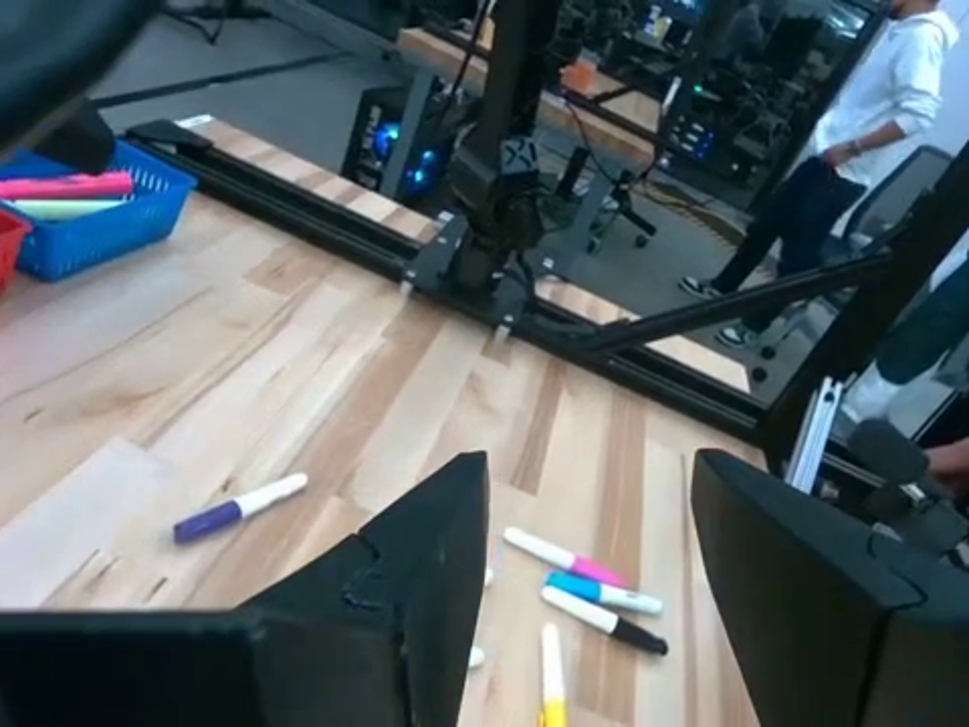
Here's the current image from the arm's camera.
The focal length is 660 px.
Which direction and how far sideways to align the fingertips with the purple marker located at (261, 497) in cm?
Left by 17.8 cm
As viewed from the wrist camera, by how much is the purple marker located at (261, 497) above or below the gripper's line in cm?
Down by 15.1 cm
